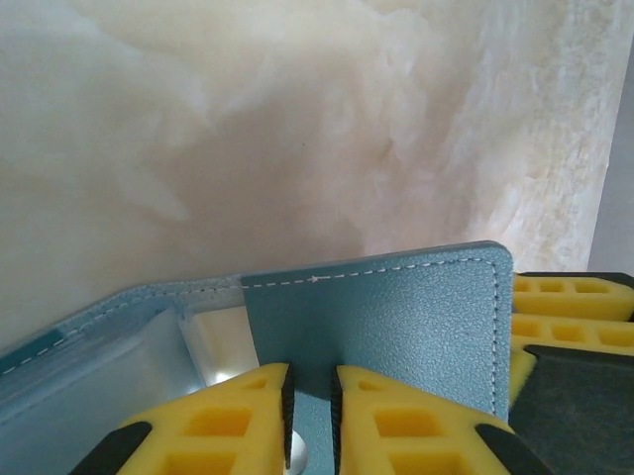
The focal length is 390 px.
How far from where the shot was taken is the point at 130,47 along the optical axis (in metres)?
0.081

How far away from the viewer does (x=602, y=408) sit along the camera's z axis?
3.65 inches

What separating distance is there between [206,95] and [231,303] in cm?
5.6

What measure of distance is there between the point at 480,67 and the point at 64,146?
177 mm

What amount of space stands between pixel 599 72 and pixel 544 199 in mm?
125

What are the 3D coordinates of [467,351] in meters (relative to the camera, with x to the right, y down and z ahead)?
(0.037, 0.026, 0.092)

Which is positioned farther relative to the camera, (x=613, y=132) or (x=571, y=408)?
(x=613, y=132)

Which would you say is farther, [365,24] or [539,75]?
[539,75]

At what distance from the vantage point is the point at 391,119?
0.473 ft

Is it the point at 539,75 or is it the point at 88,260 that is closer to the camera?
the point at 88,260

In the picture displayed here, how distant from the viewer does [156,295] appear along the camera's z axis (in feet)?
0.315

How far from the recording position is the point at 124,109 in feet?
0.271

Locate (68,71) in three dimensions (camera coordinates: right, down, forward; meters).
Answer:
(-0.047, -0.033, 0.074)

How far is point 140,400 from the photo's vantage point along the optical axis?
0.099 m

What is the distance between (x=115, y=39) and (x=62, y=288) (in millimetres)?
53

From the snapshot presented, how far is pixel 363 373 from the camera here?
84 millimetres

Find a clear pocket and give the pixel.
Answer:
(148, 346)

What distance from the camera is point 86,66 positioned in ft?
0.250
